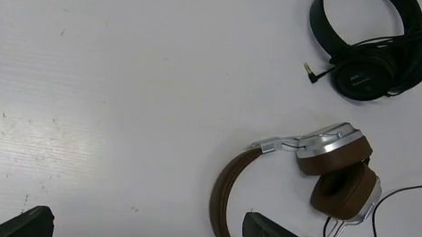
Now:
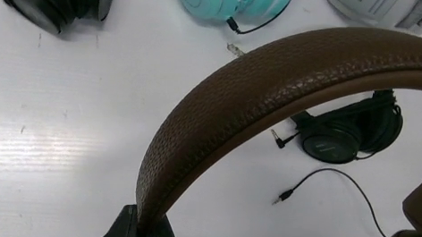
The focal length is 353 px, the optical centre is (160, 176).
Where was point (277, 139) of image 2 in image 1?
[310, 74]
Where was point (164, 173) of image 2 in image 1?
moved
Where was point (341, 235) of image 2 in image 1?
hidden
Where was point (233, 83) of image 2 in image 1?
moved
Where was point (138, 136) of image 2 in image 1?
[176, 54]
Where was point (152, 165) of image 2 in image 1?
moved
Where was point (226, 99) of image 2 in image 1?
moved
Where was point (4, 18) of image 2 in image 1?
out of view
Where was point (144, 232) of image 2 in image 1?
on the gripper
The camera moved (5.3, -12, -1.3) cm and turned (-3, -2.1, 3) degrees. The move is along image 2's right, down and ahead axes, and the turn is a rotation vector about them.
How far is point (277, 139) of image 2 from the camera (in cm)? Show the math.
Same point in image 1: (310, 74)
Lens distortion: small
Corrected for the turn = (310, 74) rotated by (3, 2.1, -3) degrees = (322, 43)
Shift in y = 43 - 139 = -96 px
Pixels from centre = 43 - 176 = -133 px
Depth = (focal length × move down - pixels from centre × move ahead) / shift = (353 × (-12) - (-133) × (-1.3)) / (-96) = (-4236 - 172.9) / (-96) = -4408.9 / (-96) = 45.9 cm
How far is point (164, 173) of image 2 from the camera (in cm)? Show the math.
Same point in image 1: it moved, so can't triangulate
Depth by eye ≈ 10.3 cm
